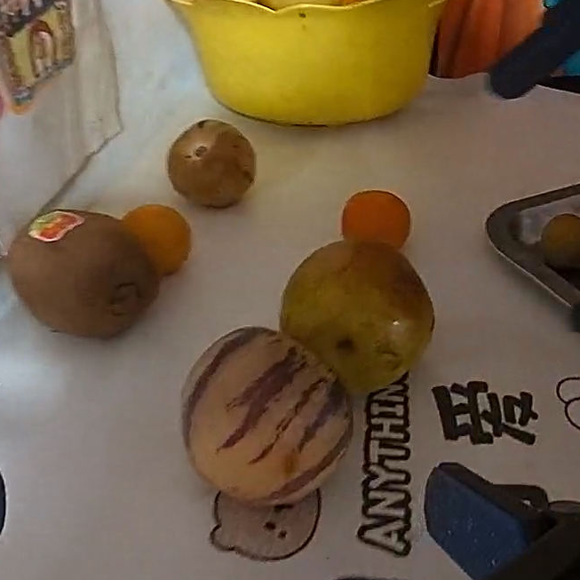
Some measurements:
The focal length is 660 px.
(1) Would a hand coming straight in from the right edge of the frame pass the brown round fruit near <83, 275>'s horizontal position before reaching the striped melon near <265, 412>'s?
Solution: no
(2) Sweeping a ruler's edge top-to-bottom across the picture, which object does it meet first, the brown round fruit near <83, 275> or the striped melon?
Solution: the brown round fruit
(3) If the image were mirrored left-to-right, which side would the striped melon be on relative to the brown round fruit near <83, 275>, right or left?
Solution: left
